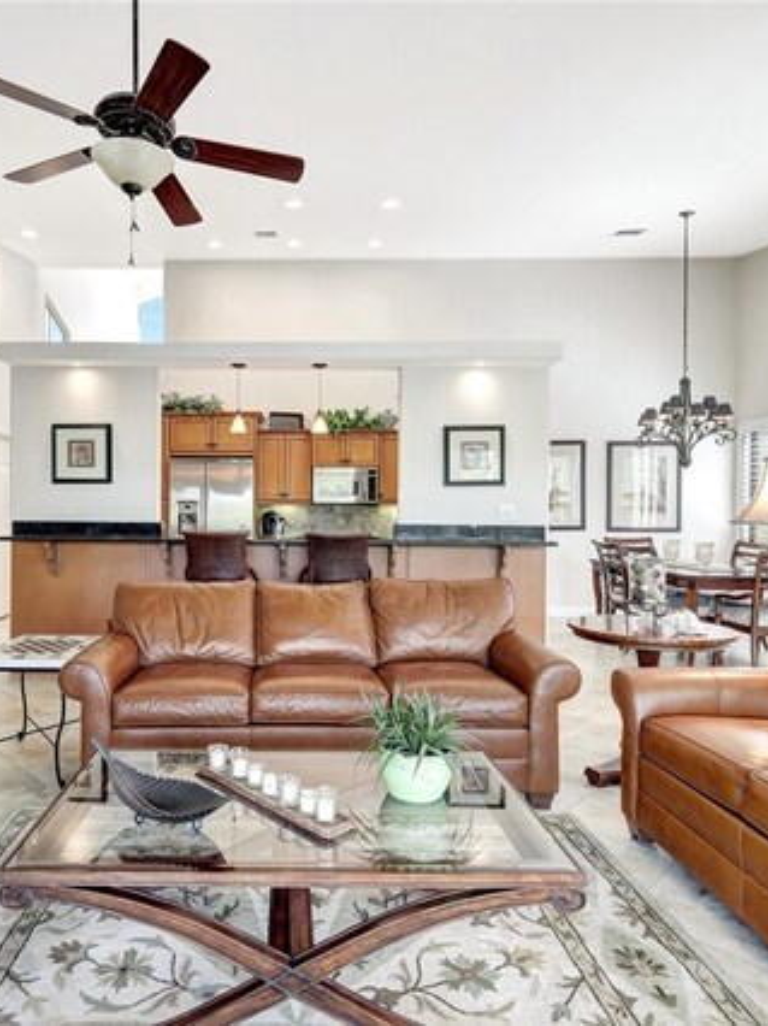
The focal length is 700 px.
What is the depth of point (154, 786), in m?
1.892
